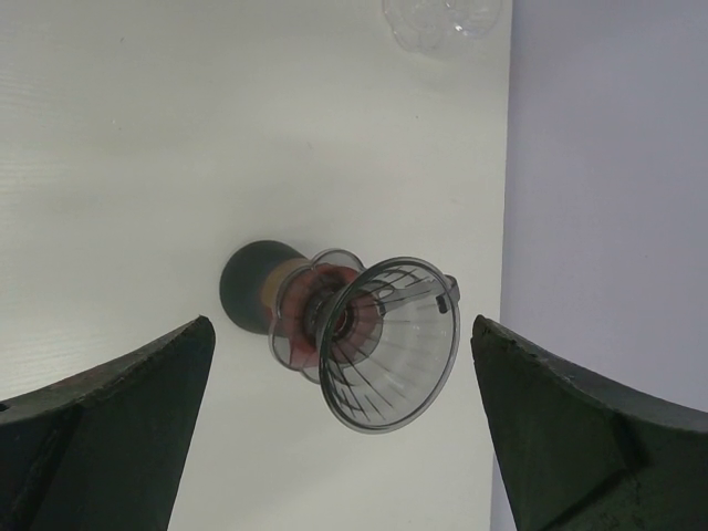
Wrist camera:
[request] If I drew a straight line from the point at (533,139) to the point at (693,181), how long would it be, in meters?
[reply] approx. 0.197 m
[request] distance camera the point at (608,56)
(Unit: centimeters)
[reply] approx. 49.4 cm
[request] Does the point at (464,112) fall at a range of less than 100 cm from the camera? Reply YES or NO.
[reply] YES
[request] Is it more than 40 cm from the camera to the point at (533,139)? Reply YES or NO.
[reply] YES
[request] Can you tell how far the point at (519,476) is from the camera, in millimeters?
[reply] approx. 110 mm
